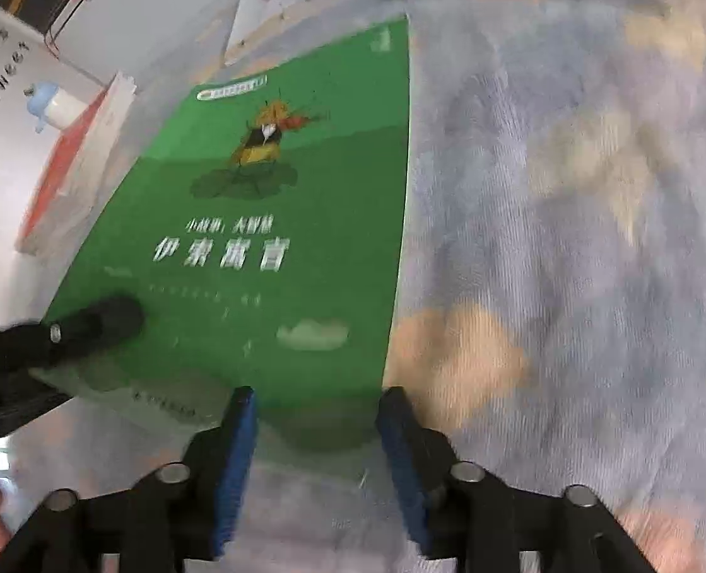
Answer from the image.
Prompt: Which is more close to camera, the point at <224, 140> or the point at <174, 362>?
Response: the point at <174, 362>

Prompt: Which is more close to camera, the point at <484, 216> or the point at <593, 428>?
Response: the point at <593, 428>

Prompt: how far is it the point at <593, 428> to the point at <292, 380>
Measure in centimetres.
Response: about 10 cm

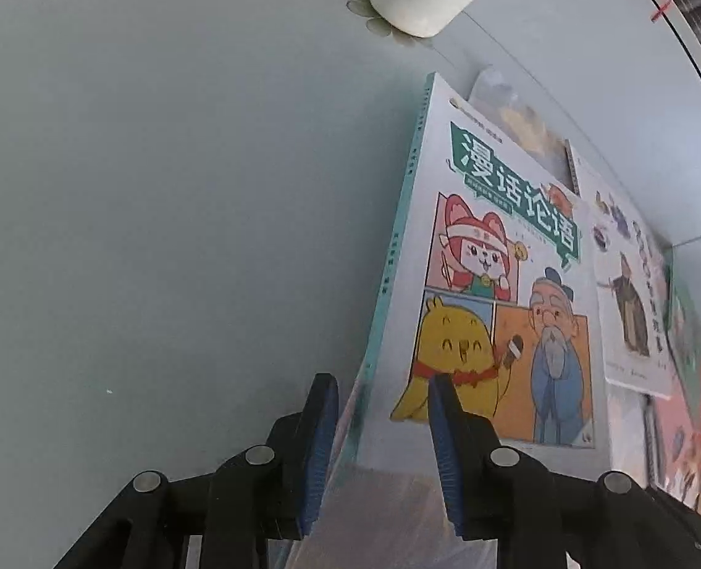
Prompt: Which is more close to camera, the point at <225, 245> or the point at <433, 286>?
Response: the point at <225, 245>

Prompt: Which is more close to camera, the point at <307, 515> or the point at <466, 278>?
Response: the point at <307, 515>

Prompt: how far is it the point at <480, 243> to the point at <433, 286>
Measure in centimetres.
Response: about 4 cm

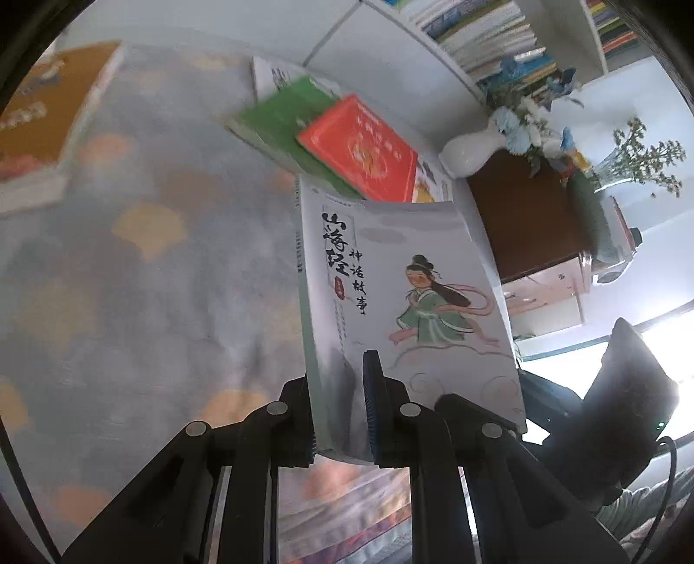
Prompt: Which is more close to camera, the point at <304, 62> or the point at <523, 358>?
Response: the point at <304, 62>

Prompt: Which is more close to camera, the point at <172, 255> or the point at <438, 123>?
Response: the point at <172, 255>

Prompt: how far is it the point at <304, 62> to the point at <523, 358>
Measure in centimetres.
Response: about 199 cm

